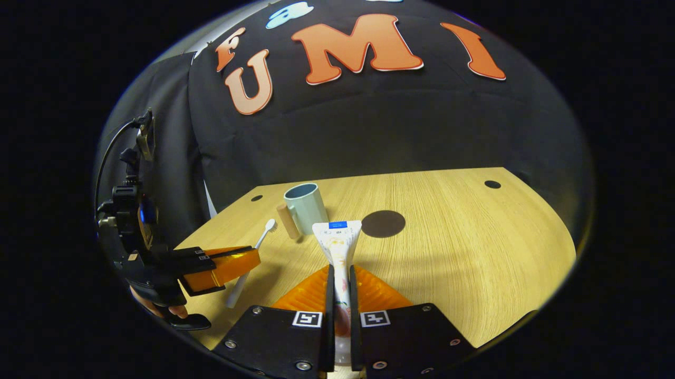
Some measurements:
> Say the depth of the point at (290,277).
Around 8.9 in.
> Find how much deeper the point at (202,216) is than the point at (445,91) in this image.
Looks like 15.2 in.
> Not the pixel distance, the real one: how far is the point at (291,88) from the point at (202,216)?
32.8 in
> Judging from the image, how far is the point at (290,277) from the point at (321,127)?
~18.7 in
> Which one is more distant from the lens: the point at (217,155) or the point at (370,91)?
My answer is the point at (217,155).
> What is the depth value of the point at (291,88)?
That's 17.2 in.
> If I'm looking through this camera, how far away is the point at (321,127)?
About 19.7 in.
